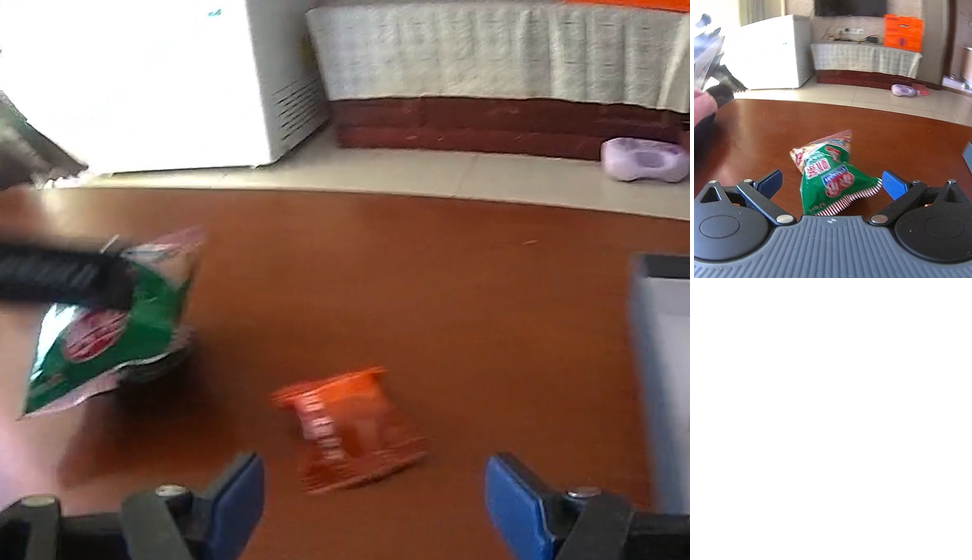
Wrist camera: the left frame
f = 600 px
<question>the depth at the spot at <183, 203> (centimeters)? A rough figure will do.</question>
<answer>59 centimeters</answer>
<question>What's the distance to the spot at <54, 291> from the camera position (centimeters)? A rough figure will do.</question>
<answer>17 centimeters</answer>
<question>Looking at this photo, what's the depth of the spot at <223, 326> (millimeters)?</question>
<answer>392 millimeters</answer>
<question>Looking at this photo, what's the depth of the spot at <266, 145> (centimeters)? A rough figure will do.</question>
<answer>194 centimeters</answer>
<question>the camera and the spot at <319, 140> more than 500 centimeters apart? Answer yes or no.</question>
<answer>no</answer>
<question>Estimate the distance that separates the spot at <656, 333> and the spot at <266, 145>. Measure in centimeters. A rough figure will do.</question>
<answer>179 centimeters</answer>
